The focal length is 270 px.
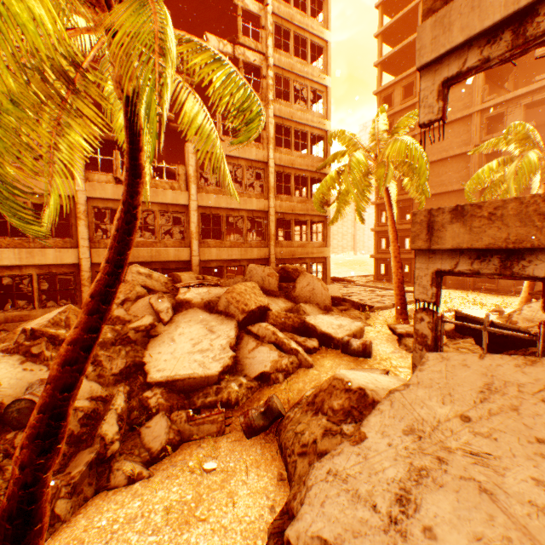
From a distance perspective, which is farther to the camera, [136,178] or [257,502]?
[257,502]

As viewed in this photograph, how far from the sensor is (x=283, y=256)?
714 inches

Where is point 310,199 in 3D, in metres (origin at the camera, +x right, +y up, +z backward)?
(2.67, 5.14, -19.22)

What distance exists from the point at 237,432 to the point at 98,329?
4.45 metres

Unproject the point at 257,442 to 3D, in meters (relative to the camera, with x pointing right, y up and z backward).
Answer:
(-0.31, -3.56, -5.70)

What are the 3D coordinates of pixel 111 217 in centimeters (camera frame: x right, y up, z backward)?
(-1146, 392, -1945)

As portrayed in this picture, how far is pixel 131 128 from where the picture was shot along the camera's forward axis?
142 inches

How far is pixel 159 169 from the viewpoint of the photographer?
17.2 metres

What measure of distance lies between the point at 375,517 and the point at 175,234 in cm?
2205

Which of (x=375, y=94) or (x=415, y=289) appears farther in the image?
(x=375, y=94)

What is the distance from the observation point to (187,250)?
14.8 metres

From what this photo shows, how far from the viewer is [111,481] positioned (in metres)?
4.74

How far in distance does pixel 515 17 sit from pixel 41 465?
734cm

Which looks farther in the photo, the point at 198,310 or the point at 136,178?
the point at 198,310

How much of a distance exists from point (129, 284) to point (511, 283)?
27.1 metres

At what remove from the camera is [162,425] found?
225 inches

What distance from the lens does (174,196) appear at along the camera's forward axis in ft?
46.9

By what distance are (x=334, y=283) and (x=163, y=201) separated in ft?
59.0

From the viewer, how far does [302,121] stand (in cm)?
1831

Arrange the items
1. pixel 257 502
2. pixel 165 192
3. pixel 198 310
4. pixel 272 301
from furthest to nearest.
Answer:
pixel 165 192 > pixel 272 301 > pixel 198 310 > pixel 257 502

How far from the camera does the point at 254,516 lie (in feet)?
12.8

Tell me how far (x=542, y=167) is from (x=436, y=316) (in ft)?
56.0

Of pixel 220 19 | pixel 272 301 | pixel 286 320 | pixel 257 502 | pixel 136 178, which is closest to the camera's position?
pixel 136 178
